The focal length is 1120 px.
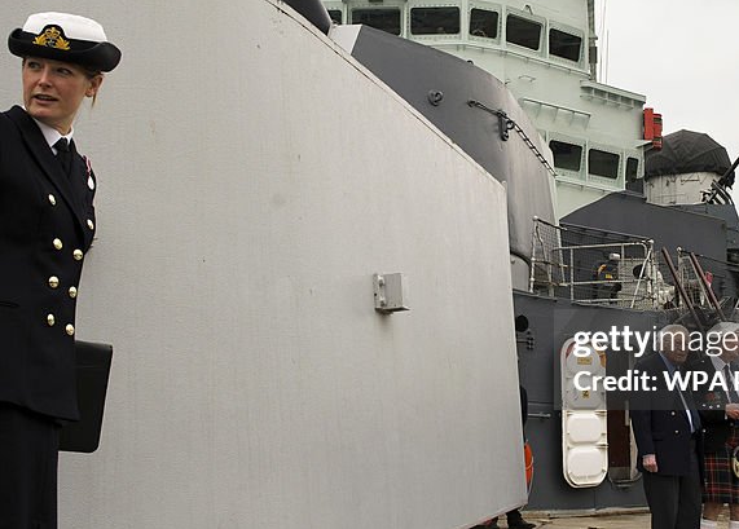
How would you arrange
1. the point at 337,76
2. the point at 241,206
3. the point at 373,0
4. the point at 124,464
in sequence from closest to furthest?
the point at 124,464 < the point at 241,206 < the point at 337,76 < the point at 373,0

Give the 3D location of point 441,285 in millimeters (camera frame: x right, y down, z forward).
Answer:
(342, 96, 5293)

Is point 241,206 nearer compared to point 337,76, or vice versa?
point 241,206

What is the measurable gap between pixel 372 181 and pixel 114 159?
1.56 metres

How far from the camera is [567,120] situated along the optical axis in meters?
17.2

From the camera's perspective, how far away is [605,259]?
1354 cm

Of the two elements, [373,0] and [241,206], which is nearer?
[241,206]

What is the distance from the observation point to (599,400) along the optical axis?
37.2 feet

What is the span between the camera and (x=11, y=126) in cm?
205

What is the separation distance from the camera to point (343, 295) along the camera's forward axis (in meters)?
4.05

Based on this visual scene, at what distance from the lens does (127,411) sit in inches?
116

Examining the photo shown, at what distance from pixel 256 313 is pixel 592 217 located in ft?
45.5

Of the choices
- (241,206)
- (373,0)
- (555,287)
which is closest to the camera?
(241,206)

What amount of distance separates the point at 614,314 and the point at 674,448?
6.15 meters

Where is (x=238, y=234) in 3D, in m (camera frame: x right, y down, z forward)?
(-0.40, -0.09, 3.47)

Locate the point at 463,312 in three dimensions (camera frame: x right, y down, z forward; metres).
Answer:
(0.48, 0.24, 5.66)

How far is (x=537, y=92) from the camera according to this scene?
1687 cm

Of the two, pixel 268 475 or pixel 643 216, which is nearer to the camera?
pixel 268 475

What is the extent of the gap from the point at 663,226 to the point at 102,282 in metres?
15.8

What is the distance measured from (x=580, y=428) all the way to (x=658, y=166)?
15.3m

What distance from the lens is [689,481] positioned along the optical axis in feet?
20.8

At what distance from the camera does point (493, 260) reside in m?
6.48

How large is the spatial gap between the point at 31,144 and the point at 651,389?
4.75m
